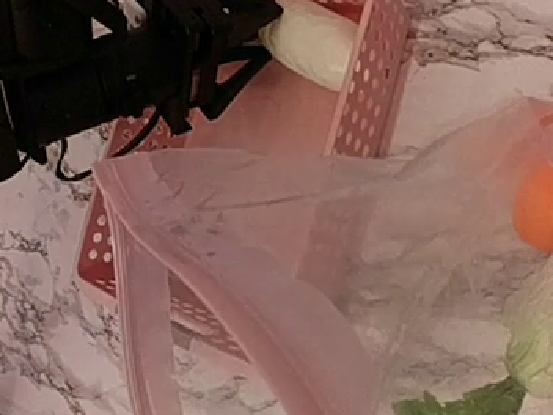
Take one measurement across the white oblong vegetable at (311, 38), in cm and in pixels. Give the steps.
Physical size ≈ 5.3 cm
Edges: (295, 71), (326, 9)
Size in pixels = √((326 - 295)² + (71 - 9)²) = 69 px
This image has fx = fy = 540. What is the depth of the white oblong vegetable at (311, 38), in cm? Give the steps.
Depth = focal length × physical size / size in pixels = 540 × 5.3 / 69 = 41.5 cm
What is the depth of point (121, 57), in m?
0.310
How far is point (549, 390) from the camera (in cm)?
20.3
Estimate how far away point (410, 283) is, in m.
0.327
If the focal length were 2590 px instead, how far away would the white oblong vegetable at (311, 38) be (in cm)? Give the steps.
Depth = focal length × physical size / size in pixels = 2590 × 5.3 / 69 = 198.9 cm
